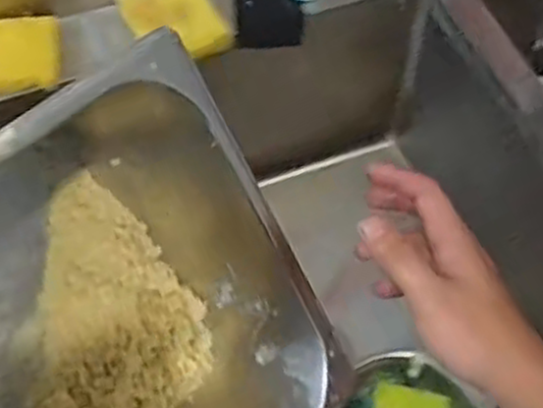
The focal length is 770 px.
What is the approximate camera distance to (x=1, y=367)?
19.69 inches

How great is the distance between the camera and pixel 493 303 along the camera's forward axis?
420 millimetres

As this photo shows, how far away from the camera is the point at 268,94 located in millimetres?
1067

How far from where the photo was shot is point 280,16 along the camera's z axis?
0.85 meters

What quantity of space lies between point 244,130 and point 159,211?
598 millimetres

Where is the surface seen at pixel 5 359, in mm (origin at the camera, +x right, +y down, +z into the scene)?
(-168, 98, 501)

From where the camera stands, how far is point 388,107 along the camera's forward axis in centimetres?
101.7

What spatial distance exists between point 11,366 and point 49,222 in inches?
3.69

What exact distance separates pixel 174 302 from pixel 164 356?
39 millimetres

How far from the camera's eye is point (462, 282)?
422 millimetres

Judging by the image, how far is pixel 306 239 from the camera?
1171 mm

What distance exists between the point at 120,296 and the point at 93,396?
6.6cm

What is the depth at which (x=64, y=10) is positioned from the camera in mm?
831

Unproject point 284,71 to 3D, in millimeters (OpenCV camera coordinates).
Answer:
(18, -180, 1042)

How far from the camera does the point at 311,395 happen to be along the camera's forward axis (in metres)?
0.50

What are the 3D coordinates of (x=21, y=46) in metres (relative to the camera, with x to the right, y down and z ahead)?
(-0.248, -0.157, 0.770)
